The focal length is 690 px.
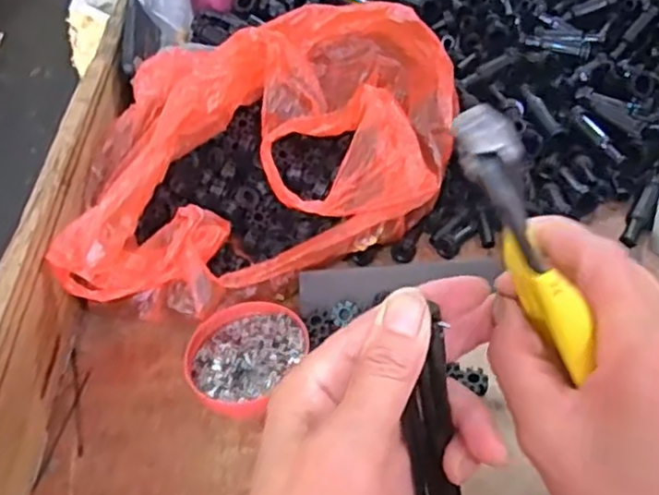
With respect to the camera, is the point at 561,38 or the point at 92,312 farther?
the point at 561,38

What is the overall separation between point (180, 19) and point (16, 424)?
1.471ft

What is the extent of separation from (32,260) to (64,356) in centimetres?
7.5

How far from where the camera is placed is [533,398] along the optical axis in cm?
24.4

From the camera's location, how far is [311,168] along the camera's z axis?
57.2 centimetres

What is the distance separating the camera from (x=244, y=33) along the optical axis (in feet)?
1.683

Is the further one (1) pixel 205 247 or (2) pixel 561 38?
(2) pixel 561 38

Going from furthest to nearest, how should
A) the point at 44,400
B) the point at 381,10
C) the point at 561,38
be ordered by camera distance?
the point at 561,38, the point at 381,10, the point at 44,400

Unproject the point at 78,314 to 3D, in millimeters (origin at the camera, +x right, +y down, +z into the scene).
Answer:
(-179, 48, 525)

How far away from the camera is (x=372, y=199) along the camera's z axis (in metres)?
0.491

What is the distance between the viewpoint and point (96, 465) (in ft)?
1.453

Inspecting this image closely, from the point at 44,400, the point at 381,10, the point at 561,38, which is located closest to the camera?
the point at 44,400

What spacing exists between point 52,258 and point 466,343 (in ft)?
1.024

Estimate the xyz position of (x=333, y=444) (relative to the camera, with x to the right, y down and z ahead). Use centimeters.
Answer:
(0.2, 5.9, 21.1)

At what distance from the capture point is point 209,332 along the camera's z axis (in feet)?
1.610

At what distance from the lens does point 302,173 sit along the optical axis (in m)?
0.569

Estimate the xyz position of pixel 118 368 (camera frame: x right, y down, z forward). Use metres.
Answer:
(-0.142, 0.082, 0.494)

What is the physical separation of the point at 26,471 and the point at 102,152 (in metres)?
0.252

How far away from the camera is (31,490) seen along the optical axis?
17.25 inches

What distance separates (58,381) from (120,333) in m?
0.051

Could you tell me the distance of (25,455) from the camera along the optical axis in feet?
1.426

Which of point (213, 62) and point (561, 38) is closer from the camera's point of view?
point (213, 62)

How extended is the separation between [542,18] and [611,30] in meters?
0.077
